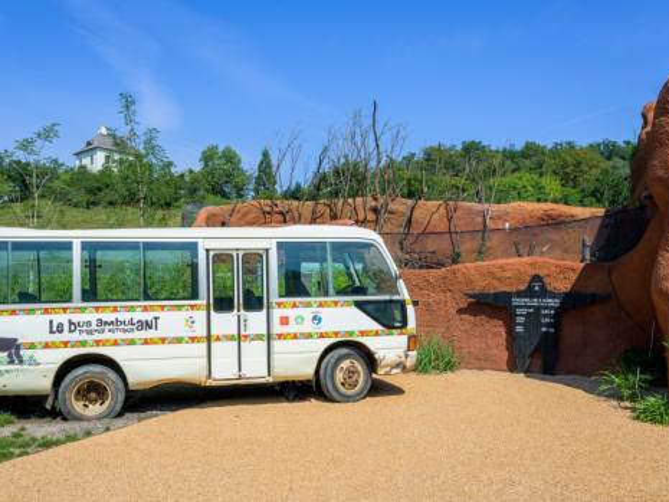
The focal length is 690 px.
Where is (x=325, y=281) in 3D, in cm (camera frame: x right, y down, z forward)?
(-11, 39, 894)

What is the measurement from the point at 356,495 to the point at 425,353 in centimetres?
608

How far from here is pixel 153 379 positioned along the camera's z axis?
8.25 metres

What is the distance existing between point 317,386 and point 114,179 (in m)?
12.8

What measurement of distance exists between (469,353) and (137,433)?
612 centimetres

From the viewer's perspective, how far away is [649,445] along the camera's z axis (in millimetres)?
6743

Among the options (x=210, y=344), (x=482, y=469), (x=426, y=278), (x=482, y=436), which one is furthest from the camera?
(x=426, y=278)

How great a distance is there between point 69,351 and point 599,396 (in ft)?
22.0

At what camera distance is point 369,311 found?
9.01 meters

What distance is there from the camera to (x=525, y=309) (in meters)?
11.0

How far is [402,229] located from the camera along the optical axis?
1781cm

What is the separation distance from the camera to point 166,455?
641 cm

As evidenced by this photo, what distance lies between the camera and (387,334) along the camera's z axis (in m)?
9.05

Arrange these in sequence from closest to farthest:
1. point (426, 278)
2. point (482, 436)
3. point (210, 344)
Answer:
point (482, 436) < point (210, 344) < point (426, 278)

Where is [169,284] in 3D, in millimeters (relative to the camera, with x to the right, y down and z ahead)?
(-2019, 404, 8396)

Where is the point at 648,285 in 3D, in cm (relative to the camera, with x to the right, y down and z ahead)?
(436, 48, 960)

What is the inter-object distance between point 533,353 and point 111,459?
6.97 meters

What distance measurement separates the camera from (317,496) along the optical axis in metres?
5.24

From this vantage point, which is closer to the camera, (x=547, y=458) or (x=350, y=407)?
(x=547, y=458)

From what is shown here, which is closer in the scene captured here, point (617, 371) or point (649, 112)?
point (617, 371)

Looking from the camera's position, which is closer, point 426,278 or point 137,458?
point 137,458

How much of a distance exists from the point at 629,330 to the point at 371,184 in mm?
9320

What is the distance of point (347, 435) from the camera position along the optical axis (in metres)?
7.11
